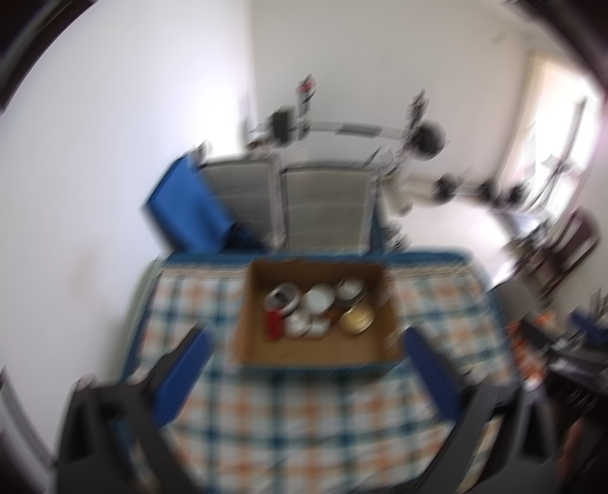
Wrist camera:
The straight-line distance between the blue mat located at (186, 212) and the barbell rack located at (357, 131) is 1582 mm.
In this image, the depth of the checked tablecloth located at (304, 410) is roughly 404 mm.
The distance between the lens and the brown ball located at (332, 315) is 532 mm.
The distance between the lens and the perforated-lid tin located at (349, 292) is 539 mm.
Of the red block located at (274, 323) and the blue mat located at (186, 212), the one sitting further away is the blue mat.
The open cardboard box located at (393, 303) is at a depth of 478 mm.
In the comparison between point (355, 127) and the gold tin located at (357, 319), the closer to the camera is the gold tin located at (357, 319).
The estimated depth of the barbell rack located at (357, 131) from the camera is 1752 mm.
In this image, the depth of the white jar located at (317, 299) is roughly 548 mm.
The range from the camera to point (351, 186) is 912 mm.
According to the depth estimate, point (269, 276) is 575 mm from the camera.
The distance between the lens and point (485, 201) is 2258 mm.
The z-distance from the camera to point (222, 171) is 950 mm.
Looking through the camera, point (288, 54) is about 1398 mm away.
